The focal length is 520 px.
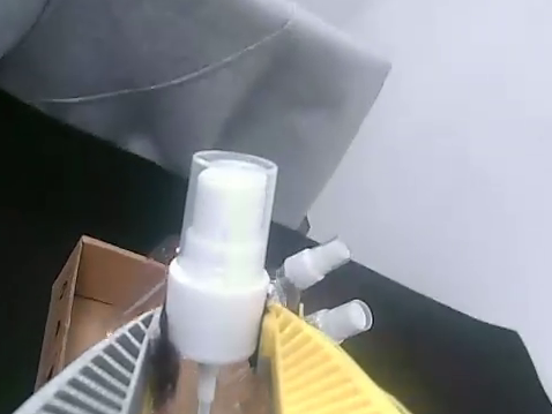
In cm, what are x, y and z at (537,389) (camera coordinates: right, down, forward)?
(35.0, 24.6, 73.0)

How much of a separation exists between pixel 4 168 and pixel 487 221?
74.2 centimetres

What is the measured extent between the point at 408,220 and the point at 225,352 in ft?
3.017

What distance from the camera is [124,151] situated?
52.5cm

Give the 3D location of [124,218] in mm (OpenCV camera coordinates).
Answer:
(-134, 10, 454)

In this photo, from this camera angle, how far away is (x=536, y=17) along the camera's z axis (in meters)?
0.916

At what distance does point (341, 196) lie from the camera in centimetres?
114.7

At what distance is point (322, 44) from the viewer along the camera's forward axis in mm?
479

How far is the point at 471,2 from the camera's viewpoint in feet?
3.347

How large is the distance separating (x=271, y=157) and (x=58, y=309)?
1.014 feet

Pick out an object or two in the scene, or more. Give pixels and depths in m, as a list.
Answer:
- plain white wall [502, 125]: 0.914 m

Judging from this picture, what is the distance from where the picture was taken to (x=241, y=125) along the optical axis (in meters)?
0.526

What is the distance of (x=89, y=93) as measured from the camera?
0.454 metres

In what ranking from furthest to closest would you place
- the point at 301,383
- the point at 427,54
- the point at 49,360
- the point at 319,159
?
the point at 427,54
the point at 319,159
the point at 49,360
the point at 301,383

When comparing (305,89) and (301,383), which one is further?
(305,89)

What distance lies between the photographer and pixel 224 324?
0.118m

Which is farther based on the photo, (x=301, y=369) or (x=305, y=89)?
(x=305, y=89)

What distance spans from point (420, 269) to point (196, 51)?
2.181ft
